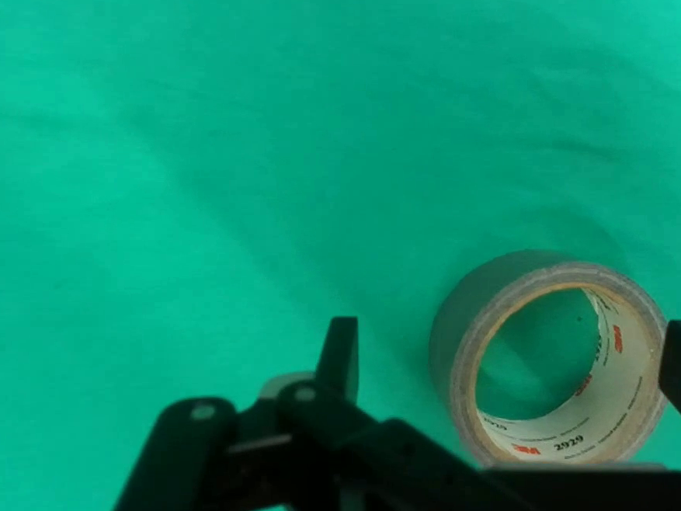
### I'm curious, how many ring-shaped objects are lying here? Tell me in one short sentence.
There is one ring-shaped object.

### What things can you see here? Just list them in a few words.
roll of tape, green cloth, black gripper

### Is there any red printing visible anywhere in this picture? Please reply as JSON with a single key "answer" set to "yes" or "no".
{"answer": "yes"}

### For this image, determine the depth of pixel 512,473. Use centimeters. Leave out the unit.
9.3

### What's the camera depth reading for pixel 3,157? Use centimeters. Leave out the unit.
25.9

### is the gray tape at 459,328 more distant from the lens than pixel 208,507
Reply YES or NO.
YES.

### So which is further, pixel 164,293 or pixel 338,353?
pixel 164,293

